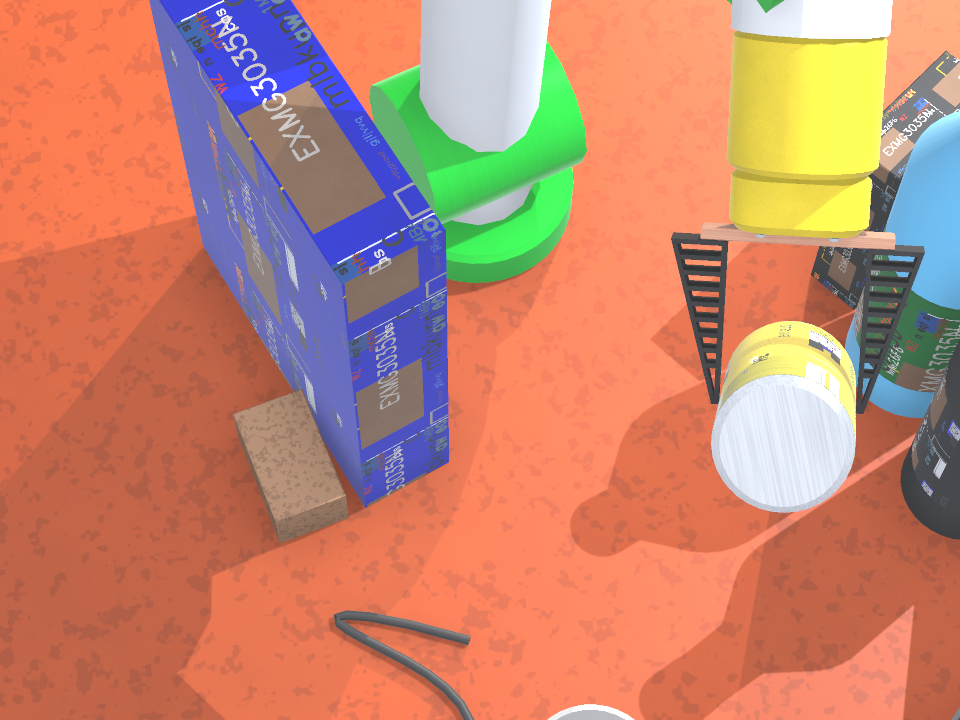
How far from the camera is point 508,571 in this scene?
1.41 meters

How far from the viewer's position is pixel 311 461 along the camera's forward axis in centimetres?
139.6

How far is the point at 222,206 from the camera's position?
4.448ft

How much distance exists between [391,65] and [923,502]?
0.47 m

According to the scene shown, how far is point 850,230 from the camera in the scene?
1060 millimetres

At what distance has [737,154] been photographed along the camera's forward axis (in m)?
1.06

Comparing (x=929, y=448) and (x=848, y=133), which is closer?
(x=848, y=133)

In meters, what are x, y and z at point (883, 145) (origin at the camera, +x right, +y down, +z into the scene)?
(0.237, -0.126, 1.340)

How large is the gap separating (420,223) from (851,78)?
243 millimetres

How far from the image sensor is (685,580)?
55.33 inches

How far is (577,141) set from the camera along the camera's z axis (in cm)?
140.9

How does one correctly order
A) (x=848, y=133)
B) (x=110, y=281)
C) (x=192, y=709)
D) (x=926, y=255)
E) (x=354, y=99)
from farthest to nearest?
1. (x=110, y=281)
2. (x=192, y=709)
3. (x=926, y=255)
4. (x=354, y=99)
5. (x=848, y=133)

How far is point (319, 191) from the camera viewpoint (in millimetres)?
1167

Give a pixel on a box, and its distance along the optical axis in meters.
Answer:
(291, 466), 1.394 meters

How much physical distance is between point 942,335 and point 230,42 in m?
0.46

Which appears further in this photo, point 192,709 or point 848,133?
point 192,709

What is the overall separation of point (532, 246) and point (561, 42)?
18.1 cm

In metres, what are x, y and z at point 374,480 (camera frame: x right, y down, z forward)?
(-0.065, 0.074, 1.393)
